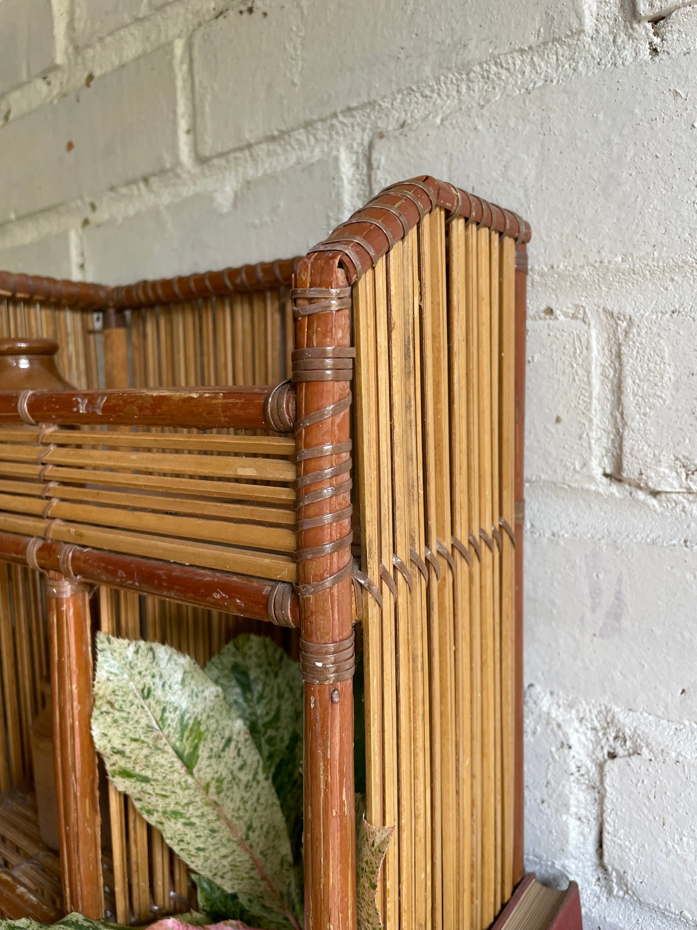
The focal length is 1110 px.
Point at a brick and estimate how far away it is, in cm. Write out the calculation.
Pixel: (220, 228)
Edge pixels: (86, 261), (339, 196)
Apparent size = √((339 - 86)² + (261 - 196)²) = 261 px
Real size ≈ 15.0 cm
Depth = focal length × real size / apparent size = 1110 × 15.0 / 261 = 63.8 cm
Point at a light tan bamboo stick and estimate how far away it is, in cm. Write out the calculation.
Pixel: (494, 575)
Edge pixels: (494, 231), (498, 910)
Apparent size = √((498 - 494)² + (910 - 231)²) = 679 px
Real size ≈ 29.5 cm
Depth = focal length × real size / apparent size = 1110 × 29.5 / 679 = 48.2 cm
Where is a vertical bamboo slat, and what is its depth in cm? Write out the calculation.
Pixel: (508, 543)
Edge pixels: (504, 236), (508, 896)
Apparent size = √((508 - 504)² + (896 - 236)²) = 660 px
Real size ≈ 30.0 cm
Depth = focal length × real size / apparent size = 1110 × 30.0 / 660 = 50.5 cm
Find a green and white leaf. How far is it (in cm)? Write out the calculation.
Pixel: (269, 717)
Edge pixels: (244, 633), (300, 884)
Apparent size = √((300 - 244)² + (884 - 633)²) = 257 px
Real size ≈ 12.1 cm
Depth = focal length × real size / apparent size = 1110 × 12.1 / 257 = 52.3 cm
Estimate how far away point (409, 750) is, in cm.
43.0
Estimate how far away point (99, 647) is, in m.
0.468
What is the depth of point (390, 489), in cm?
41.4
